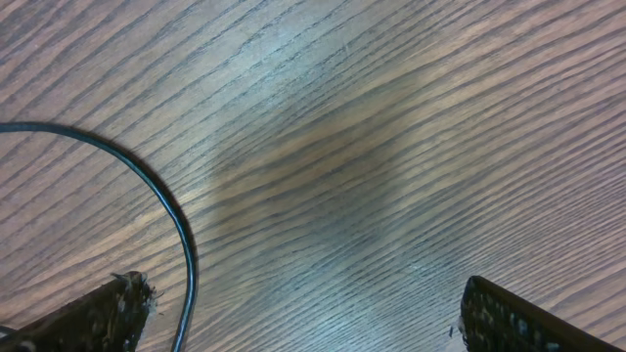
(1) How far from the camera would you say the spot at (475,148) is?
(1) 17cm
(2) 29cm
Solution: (1) 17cm
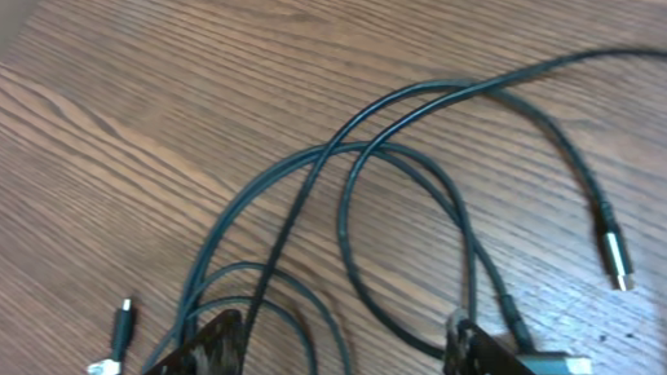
(2) How far from the camera would you say the spot at (286,29) is?
(1) 57cm
(2) 114cm
(3) 228cm
(4) 28cm
Solution: (4) 28cm
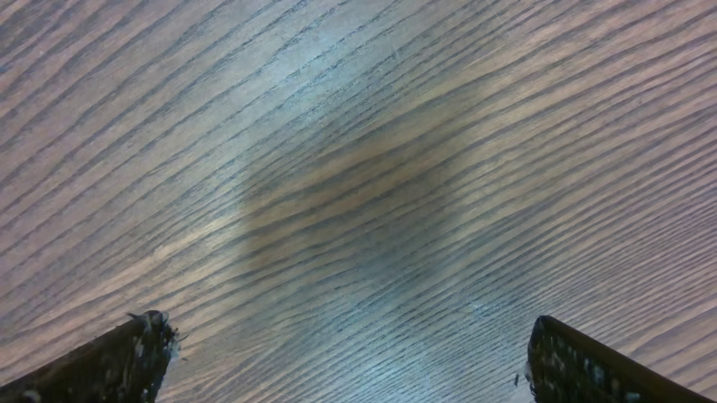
(3) How far from the camera would you say the spot at (272,184) is?
(1) 18cm
(2) 9cm
(3) 4cm
(4) 2cm
Solution: (1) 18cm
